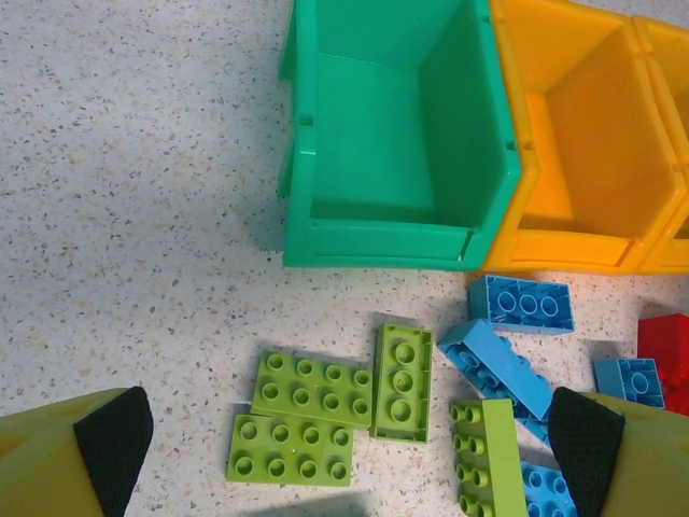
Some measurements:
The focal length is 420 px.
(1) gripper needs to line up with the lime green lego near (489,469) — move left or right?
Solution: right
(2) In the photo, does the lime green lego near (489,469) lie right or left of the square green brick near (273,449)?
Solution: right
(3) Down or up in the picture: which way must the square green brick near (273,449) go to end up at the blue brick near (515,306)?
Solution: up
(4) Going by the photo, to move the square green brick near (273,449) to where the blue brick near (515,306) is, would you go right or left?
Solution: right
